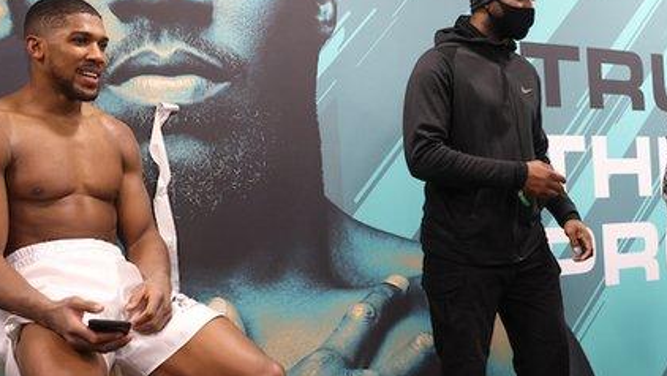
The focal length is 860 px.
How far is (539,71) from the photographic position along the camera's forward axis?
319cm

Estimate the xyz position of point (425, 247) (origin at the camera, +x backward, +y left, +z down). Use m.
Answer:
(-2.36, -0.26, 0.16)

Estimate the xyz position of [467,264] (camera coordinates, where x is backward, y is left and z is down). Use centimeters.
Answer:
(-227, -35, 20)

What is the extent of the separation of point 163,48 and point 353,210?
782mm

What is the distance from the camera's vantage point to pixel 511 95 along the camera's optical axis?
7.81ft

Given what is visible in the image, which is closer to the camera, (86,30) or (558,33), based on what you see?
(86,30)

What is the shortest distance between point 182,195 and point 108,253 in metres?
0.58

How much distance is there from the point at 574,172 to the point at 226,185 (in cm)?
139

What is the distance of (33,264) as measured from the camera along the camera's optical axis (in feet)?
6.26

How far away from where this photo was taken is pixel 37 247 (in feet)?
6.35

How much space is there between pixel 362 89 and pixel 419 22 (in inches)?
13.6

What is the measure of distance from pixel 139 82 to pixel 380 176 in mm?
832

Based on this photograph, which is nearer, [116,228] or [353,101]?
[116,228]

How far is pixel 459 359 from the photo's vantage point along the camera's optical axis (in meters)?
2.28

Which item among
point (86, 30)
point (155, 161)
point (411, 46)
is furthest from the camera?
point (411, 46)

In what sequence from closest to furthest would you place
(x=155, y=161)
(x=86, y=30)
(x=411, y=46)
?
(x=86, y=30) → (x=155, y=161) → (x=411, y=46)

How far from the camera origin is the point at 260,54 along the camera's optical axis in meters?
2.68

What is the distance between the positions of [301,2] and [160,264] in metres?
1.08

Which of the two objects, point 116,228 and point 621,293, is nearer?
point 116,228

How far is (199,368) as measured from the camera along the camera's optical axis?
1938 mm

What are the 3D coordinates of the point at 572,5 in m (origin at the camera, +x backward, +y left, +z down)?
(-3.30, -0.93, -0.71)

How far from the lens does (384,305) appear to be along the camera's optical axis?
111 inches

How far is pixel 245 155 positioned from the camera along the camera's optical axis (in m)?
2.64
